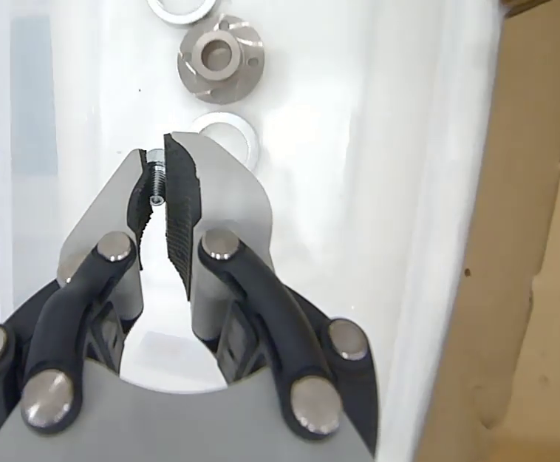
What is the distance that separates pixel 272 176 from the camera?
9.49 inches

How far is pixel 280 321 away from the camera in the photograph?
0.077m

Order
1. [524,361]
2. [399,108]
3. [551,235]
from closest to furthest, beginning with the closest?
[551,235], [524,361], [399,108]

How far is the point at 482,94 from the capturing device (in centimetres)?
22.6

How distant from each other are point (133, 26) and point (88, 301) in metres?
0.209

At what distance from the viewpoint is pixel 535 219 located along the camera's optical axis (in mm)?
191

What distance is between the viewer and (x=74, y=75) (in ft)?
0.702

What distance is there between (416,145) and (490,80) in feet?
0.179

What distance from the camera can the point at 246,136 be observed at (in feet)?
0.732

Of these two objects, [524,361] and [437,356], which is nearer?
[524,361]

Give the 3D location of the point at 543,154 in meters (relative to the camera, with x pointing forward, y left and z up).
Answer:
(0.185, -0.119, 0.035)

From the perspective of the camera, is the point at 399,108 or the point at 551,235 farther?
the point at 399,108

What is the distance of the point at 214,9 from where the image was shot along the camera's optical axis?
204mm

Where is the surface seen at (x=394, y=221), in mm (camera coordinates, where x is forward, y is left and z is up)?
(252, -70, 7)

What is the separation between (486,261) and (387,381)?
0.111 meters

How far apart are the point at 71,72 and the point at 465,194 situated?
274 millimetres

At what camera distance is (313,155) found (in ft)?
0.779

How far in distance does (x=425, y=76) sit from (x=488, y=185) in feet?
0.236

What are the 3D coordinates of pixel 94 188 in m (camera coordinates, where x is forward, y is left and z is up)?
(0.241, 0.136, 0.028)

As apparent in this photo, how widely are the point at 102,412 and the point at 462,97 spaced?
243 mm

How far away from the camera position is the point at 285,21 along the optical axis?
0.210 m

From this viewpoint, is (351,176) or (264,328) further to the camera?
(351,176)

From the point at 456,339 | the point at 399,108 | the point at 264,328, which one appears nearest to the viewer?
the point at 264,328
